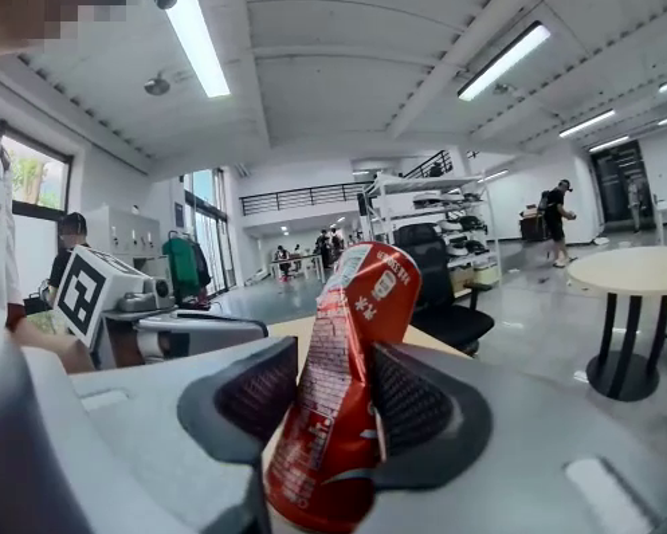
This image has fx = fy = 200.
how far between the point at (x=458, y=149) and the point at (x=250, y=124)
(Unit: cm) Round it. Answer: 339 cm
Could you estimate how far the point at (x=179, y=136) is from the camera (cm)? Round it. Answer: 182 cm
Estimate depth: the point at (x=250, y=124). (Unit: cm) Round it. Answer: 200 cm
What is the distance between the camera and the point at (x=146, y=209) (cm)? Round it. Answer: 217 cm
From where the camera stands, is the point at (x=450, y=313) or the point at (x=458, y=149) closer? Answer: The point at (x=450, y=313)
